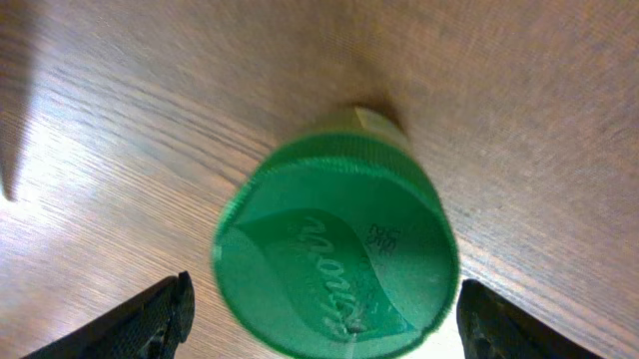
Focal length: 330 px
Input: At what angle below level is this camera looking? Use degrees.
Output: 69 deg
